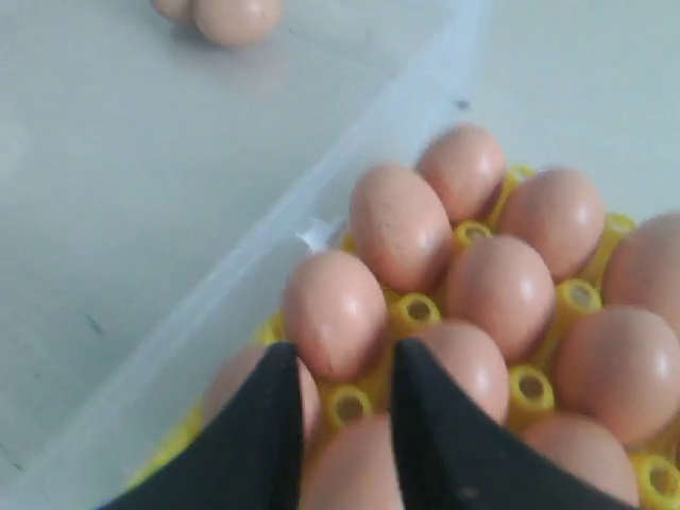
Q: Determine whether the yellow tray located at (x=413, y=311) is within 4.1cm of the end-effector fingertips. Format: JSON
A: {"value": false}
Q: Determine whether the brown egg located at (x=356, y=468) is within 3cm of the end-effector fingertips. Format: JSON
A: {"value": false}
